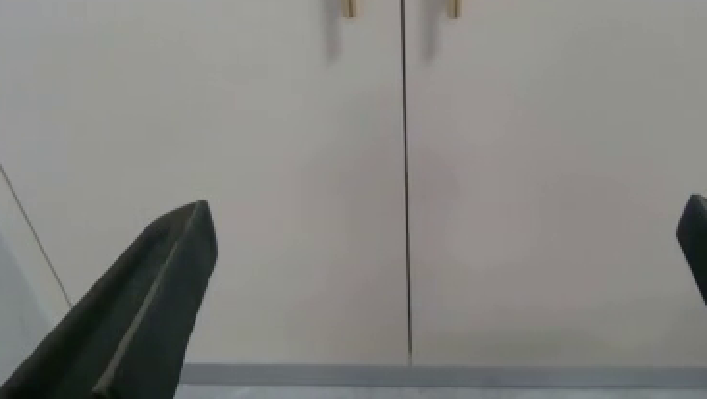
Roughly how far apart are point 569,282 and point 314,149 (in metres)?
0.316

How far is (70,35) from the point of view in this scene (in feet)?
1.817

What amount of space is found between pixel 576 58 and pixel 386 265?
0.288 metres

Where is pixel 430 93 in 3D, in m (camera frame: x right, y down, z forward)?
(0.068, -0.093, 0.558)

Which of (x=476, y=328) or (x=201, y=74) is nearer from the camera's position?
(x=201, y=74)

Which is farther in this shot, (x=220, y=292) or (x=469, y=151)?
(x=220, y=292)

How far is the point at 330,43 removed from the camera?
539mm

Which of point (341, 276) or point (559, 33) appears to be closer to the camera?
point (559, 33)

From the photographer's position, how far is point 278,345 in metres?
0.769

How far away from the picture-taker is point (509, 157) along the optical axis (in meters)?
0.588

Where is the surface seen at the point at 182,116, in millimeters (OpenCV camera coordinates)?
(-155, -74, 591)

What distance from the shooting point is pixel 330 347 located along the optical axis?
30.16 inches

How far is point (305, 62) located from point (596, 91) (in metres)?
0.254

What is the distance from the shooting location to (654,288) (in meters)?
0.670

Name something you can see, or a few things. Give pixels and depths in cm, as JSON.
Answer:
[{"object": "cabinet doors", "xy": [407, 126], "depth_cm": 57.8}]

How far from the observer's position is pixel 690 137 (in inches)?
22.03

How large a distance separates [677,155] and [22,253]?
681mm

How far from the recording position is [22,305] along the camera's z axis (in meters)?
0.718
